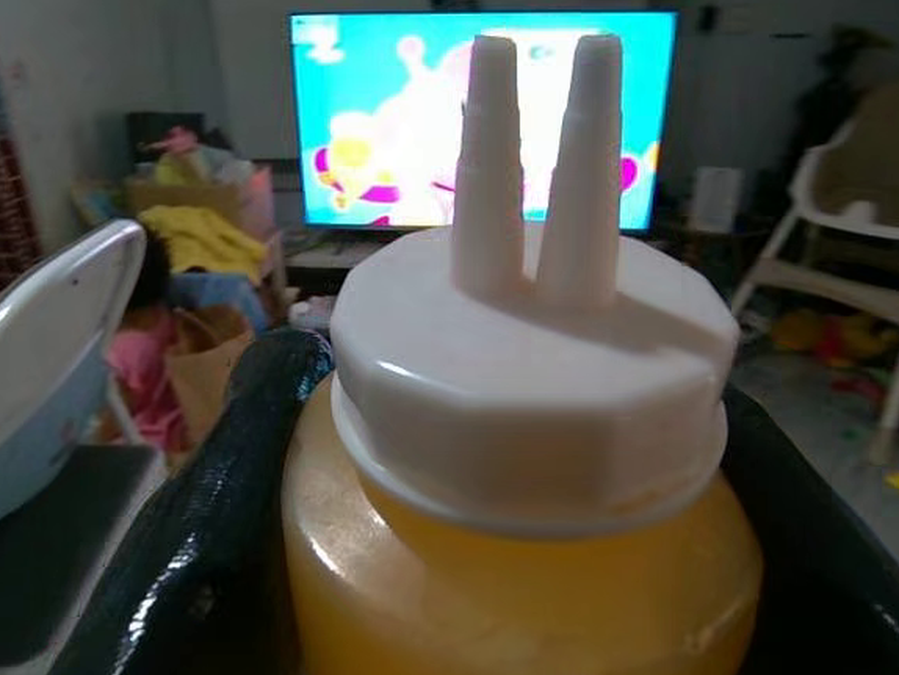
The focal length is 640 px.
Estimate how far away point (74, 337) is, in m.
0.735
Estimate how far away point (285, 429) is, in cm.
6.6
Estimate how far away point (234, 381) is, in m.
0.078
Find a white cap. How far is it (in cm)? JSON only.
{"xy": [581, 442], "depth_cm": 5.6}
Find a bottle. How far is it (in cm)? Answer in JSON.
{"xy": [491, 423], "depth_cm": 5.5}
